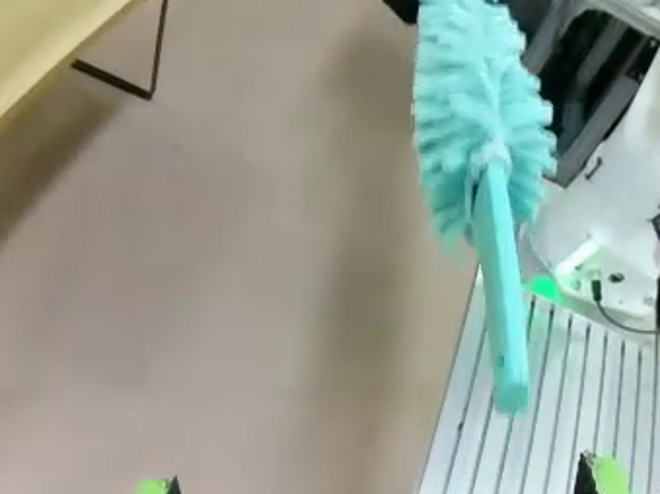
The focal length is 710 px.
<question>the camera and pixel x=37, y=360 more than 300 mm apart? Yes or no?</question>
<answer>Yes.</answer>
<question>the camera and pixel x=403, y=115 more than 500 mm apart? Yes or no?</question>
<answer>Yes.</answer>
<question>the camera and pixel x=269, y=465 more than 900 mm apart? Yes or no?</question>
<answer>No.</answer>
<question>the camera and pixel x=26, y=45 more than 900 mm apart? Yes or no?</question>
<answer>No.</answer>
<question>the camera and pixel x=279, y=479 more than 1000 mm apart? Yes or no?</question>
<answer>No.</answer>
<question>the camera and pixel x=10, y=417 more than 670 mm apart? Yes or no?</question>
<answer>No.</answer>
